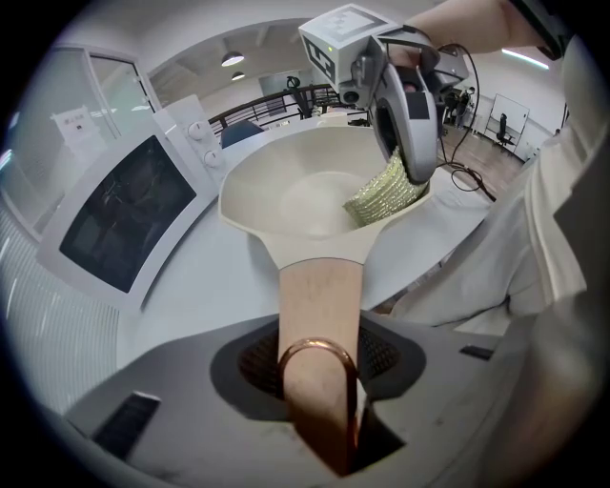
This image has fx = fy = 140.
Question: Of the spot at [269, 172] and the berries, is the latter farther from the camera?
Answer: I can't spot any berries.

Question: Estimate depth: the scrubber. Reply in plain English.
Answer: About 10.8 cm from the camera.

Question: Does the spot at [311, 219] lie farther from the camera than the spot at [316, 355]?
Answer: Yes

